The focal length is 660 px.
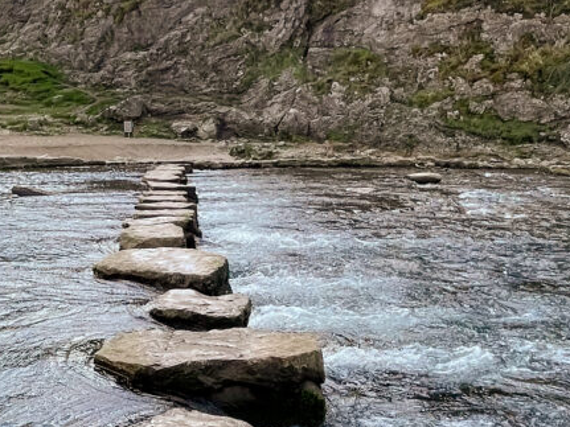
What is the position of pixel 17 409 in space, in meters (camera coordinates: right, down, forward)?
(-2.53, 1.84, 5.86)

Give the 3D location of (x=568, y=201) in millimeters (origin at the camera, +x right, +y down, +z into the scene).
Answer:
(9085, -335, 22515)

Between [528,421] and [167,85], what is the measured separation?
48.7 m

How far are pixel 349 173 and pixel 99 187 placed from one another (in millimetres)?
11883

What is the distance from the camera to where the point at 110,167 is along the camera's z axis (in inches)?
1279

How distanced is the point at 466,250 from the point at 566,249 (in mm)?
2289

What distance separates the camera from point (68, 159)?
109 ft

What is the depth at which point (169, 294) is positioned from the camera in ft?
28.5

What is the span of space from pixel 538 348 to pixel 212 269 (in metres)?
4.58

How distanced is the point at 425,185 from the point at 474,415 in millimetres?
20186

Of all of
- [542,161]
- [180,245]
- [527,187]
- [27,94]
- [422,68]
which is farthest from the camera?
[27,94]

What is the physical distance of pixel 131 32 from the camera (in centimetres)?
5649

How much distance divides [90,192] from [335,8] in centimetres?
3140

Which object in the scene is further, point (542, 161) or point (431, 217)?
point (542, 161)

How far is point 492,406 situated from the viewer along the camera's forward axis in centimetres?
720

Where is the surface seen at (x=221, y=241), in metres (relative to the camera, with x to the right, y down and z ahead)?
(-1.60, 0.69, 15.95)

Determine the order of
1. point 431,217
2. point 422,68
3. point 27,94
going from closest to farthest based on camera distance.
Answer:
1. point 431,217
2. point 422,68
3. point 27,94

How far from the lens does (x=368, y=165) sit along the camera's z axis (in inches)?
1334

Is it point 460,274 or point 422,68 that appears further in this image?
point 422,68

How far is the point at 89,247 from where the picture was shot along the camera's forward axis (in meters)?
13.3

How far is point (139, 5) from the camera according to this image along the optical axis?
56787mm

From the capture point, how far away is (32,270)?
36.7 ft

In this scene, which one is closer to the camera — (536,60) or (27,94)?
(536,60)
